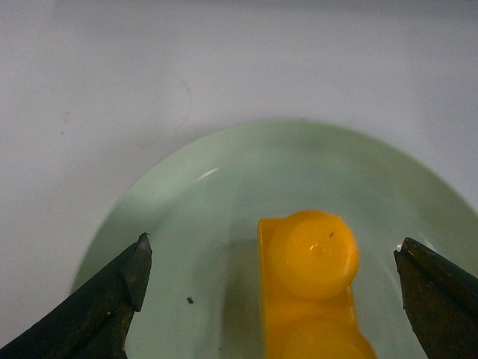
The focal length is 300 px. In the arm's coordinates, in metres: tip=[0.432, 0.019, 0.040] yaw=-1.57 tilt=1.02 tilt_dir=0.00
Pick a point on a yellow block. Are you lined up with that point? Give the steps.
Yellow block: pixel (310, 284)
Where the gripper would land if it went straight down: (271, 253)
Gap right in the picture ≈ 0.010 m
Gap up in the picture ≈ -0.012 m
Picture right, in the arm's axes = (cos(yaw), sin(yaw)) = (cos(-1.57), sin(-1.57)) = (0.001, -1.000)
Picture up, in the arm's axes = (-sin(yaw), cos(yaw)) = (1.000, 0.001)
Move = gap right · picture right + gap up · picture up = 0.010 · (0.001, -1.000) + (-0.012) · (1.000, 0.001) = (-0.012, -0.010) m
Goal = tip + move = (0.432, 0.019) + (-0.012, -0.010) = (0.420, 0.009) m
Distance to move = √((-0.012)² + (-0.010)²) = 0.016 m
Lined up (within 0.02 m)? 0.016 < 0.02, so yes
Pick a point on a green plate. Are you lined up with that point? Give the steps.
Green plate: pixel (187, 217)
Where the gripper would land if it went straight down: (271, 253)
Gap right in the picture ≈ -0.035 m
Gap up in the picture ≈ 0.027 m
Picture right, in the arm's axes = (cos(yaw), sin(yaw)) = (cos(-1.57), sin(-1.57)) = (0.001, -1.000)
Picture up, in the arm's axes = (-sin(yaw), cos(yaw)) = (1.000, 0.001)
Move = gap right · picture right + gap up · picture up = -0.035 · (0.001, -1.000) + 0.027 · (1.000, 0.001) = (0.027, 0.035) m
Goal = tip + move = (0.432, 0.019) + (0.027, 0.035) = (0.459, 0.054) m
Distance to move = √(0.027² + 0.035²) = 0.044 m
Lined up (within 0.02 m)? 0.044 ≥ 0.02, so no
